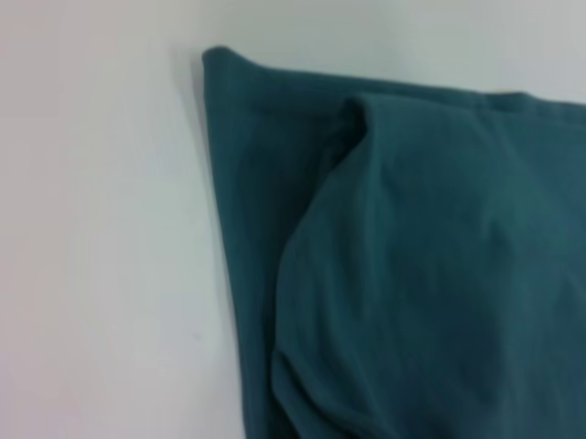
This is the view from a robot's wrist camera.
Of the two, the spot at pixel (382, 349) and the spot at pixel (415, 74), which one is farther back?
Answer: It would be the spot at pixel (415, 74).
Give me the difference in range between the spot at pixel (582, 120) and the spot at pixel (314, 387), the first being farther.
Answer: I'd say 5.9in.
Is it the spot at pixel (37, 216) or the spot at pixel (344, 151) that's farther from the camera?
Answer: The spot at pixel (344, 151) is deeper.
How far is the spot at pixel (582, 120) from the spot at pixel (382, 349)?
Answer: Around 9.0in.
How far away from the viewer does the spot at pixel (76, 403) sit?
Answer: Roughly 7.0in.
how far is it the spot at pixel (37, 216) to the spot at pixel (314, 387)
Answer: Estimated: 4.5in.
